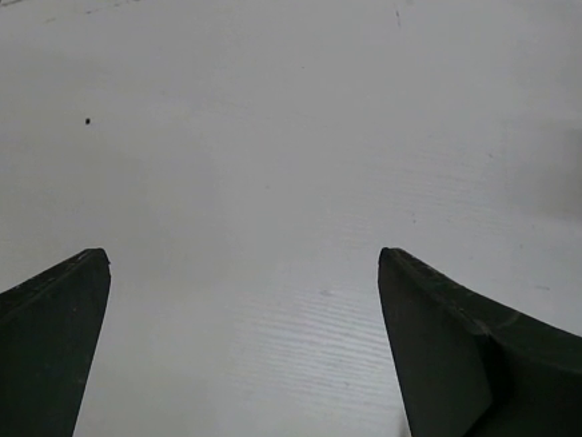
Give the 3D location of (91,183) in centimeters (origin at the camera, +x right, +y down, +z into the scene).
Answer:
(-12.5, -2.2, 31.8)

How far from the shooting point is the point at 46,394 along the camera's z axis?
105 mm

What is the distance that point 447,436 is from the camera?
9.8cm

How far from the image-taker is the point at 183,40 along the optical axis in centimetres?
36.9

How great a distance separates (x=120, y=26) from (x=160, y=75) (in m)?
0.050

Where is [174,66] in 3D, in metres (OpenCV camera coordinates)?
(-0.082, -0.107, 0.360)

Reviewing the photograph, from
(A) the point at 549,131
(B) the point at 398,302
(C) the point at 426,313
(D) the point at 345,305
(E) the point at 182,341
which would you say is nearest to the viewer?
(C) the point at 426,313

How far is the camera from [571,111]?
0.418 meters

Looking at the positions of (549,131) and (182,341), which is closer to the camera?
(182,341)

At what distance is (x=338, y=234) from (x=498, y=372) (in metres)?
0.264

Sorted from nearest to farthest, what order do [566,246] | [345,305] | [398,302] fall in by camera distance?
[398,302]
[345,305]
[566,246]

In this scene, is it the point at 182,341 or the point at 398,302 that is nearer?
the point at 398,302

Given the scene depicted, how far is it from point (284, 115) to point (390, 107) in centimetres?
8.0

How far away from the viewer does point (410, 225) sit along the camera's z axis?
35.4 cm

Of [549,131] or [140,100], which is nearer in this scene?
[140,100]

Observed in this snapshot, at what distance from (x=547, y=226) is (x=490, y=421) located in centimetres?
33.2

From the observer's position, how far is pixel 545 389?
0.065 meters

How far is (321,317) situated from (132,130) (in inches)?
6.69

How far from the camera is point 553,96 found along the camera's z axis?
1.379ft

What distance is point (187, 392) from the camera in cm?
28.8

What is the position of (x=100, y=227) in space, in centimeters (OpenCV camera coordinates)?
(-11.5, 0.6, 30.9)

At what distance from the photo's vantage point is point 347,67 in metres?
0.390

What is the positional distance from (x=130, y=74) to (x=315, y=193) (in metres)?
0.151
